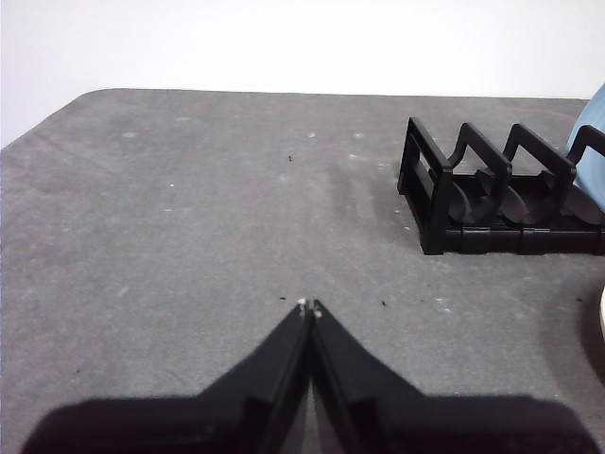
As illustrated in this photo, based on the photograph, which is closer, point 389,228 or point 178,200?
point 389,228

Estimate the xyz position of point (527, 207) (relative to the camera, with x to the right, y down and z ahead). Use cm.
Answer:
(19.6, -1.8, 38.8)

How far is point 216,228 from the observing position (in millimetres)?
380

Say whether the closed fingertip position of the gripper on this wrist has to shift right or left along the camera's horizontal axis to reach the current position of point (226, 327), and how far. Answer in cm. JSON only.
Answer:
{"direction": "left", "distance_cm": 5.5}

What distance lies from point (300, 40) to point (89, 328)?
58.7cm

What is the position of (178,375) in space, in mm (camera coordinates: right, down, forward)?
(-76, 86, 250)

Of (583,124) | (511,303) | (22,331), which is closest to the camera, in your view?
(22,331)

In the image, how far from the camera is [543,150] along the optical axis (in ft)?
1.207

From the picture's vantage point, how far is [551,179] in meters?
0.412

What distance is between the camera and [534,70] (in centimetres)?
74.2

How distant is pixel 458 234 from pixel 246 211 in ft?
0.627

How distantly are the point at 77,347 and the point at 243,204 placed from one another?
0.640ft

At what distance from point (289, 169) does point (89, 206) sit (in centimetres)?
20.6

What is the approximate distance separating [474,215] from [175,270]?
248 millimetres

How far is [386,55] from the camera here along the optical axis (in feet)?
2.383

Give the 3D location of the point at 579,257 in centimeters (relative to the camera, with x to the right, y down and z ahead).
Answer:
(22.5, 2.5, 36.0)

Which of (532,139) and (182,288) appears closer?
(182,288)

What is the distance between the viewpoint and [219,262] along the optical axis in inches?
13.37

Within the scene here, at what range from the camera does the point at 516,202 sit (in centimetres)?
37.9

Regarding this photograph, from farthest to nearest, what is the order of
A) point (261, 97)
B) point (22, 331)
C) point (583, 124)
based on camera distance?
1. point (261, 97)
2. point (583, 124)
3. point (22, 331)

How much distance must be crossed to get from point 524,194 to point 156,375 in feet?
1.179

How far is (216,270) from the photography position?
0.331 metres

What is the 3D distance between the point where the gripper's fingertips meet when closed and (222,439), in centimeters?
8.1

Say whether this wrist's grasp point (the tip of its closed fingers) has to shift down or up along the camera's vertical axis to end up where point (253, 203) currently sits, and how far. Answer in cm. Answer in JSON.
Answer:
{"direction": "up", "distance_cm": 5.0}

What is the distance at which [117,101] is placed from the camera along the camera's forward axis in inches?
26.54

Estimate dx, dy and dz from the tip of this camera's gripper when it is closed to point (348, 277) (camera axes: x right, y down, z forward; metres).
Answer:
(0.030, 0.012, 0.196)

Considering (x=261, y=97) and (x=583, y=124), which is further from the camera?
(x=261, y=97)
